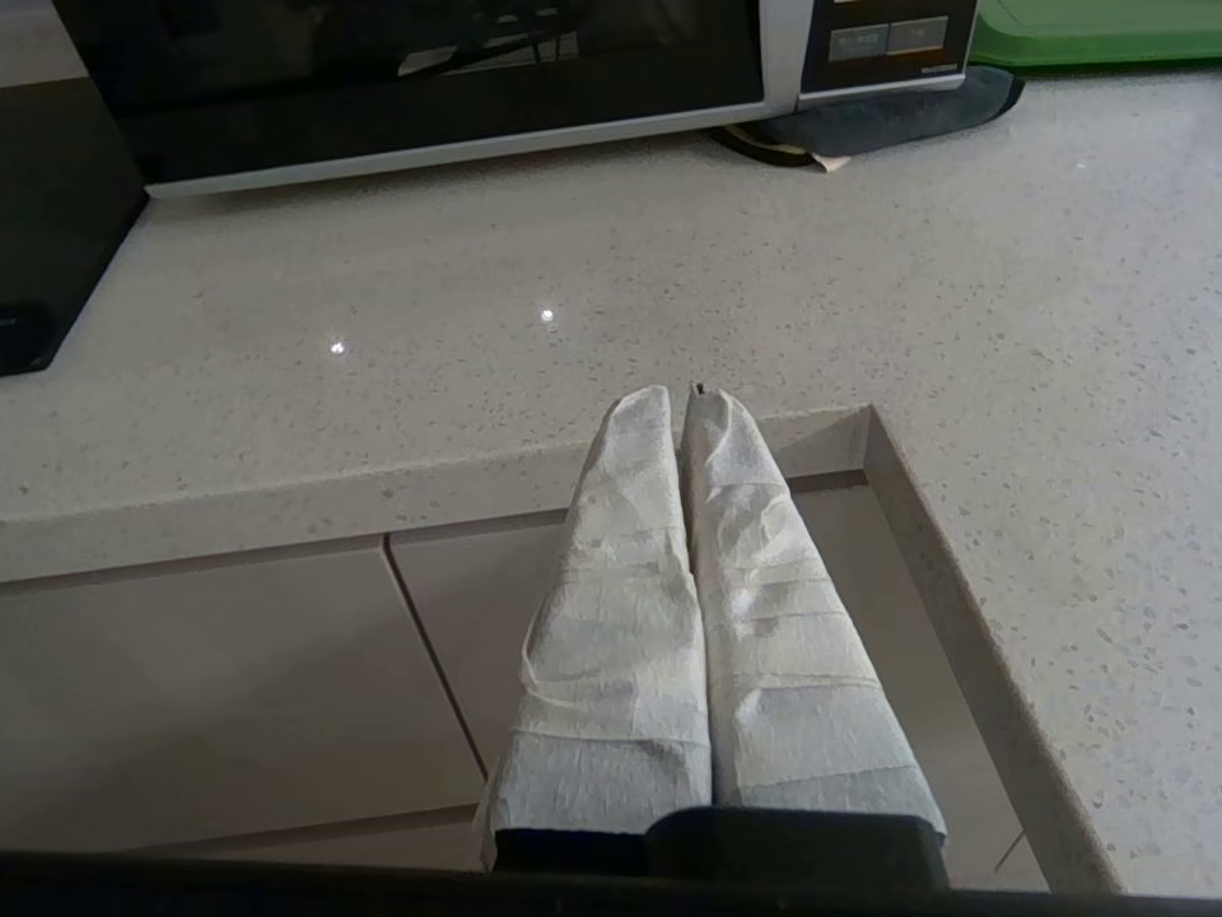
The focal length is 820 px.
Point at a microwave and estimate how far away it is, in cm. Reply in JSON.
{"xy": [264, 91], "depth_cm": 43.9}
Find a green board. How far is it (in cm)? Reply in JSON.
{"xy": [1185, 40], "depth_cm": 51.1}
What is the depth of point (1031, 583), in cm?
26.8
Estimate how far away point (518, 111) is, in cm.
45.8
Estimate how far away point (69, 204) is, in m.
0.52
